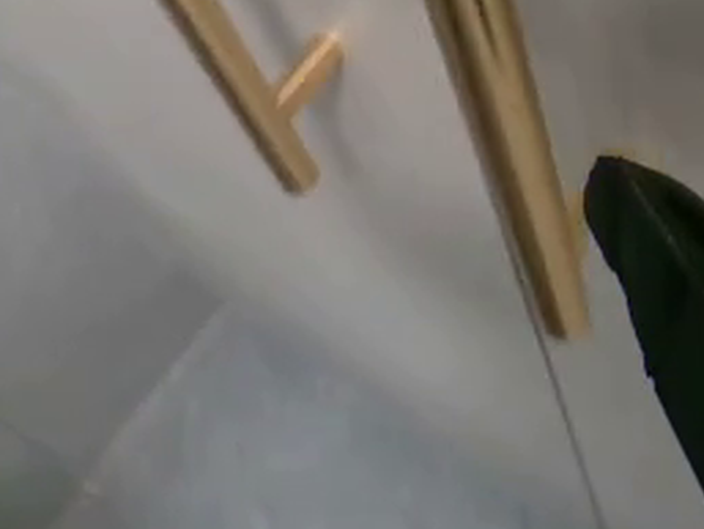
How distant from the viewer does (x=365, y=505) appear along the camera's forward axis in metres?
0.78

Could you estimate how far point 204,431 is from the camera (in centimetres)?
85.9

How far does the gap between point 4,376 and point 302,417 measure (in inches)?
10.87

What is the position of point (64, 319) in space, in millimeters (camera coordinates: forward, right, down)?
(706, -233, 46)

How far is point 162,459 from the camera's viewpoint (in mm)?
860

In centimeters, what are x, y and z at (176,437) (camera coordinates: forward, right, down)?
(86.3, -17.0, 16.7)

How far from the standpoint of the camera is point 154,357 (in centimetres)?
80.2

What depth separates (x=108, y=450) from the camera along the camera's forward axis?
2.689 feet

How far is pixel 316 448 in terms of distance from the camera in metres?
0.81

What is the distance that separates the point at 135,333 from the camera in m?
0.77

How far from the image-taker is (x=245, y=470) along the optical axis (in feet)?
2.72

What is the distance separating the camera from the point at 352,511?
0.78 metres

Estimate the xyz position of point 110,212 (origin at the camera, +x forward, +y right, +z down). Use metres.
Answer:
(0.684, -0.188, -0.040)
